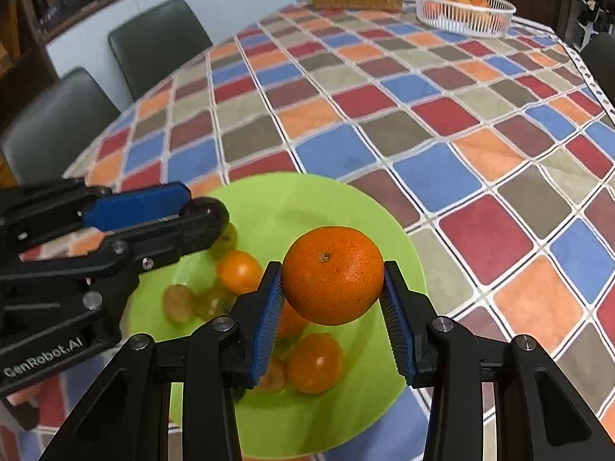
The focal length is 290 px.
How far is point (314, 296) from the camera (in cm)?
9.8
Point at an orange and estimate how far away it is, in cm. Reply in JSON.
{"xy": [333, 268], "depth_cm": 9.9}
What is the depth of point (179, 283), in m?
0.180
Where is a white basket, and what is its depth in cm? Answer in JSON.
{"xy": [452, 16], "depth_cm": 53.3}
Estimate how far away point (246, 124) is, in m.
0.346
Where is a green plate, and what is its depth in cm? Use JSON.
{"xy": [273, 208], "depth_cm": 23.6}
